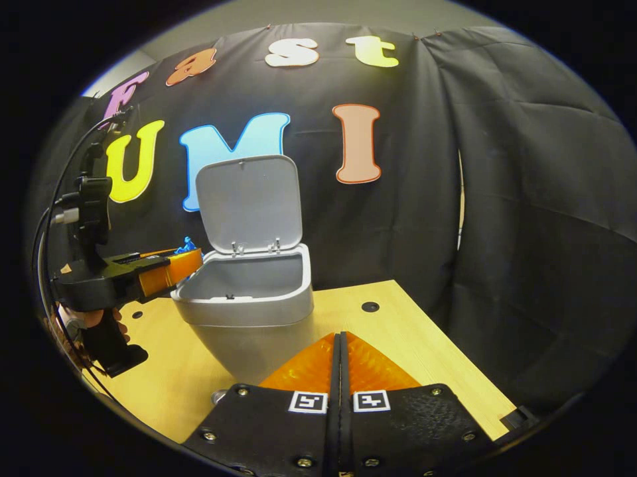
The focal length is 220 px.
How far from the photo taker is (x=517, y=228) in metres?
0.373

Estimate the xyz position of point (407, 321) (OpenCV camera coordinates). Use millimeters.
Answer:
(231, 249, 483)

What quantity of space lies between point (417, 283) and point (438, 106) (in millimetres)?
754

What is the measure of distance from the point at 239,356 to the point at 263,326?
9.4cm

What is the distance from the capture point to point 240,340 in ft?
0.781

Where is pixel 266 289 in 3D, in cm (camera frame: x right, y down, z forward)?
(-11.4, 12.2, 43.5)

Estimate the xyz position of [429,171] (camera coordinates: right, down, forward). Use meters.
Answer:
(0.356, -0.252, 0.592)

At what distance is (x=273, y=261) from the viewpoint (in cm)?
40.4

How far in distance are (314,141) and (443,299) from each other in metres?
0.793

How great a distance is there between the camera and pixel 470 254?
1.758ft

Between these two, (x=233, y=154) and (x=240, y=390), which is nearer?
(x=240, y=390)

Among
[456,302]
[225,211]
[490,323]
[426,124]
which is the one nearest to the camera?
[225,211]

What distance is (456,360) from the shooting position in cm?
30.5

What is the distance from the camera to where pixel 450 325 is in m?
0.625

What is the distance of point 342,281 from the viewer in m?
0.720

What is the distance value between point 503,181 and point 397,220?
0.386 metres

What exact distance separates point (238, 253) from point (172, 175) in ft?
1.328

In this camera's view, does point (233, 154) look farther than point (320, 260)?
No

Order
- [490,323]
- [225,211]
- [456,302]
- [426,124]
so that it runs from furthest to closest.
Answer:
[456,302]
[426,124]
[490,323]
[225,211]

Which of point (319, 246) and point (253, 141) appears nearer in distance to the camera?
point (253, 141)

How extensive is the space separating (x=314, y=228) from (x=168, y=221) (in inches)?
18.85

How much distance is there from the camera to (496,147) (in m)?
0.370

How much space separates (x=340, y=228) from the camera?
25.93 inches
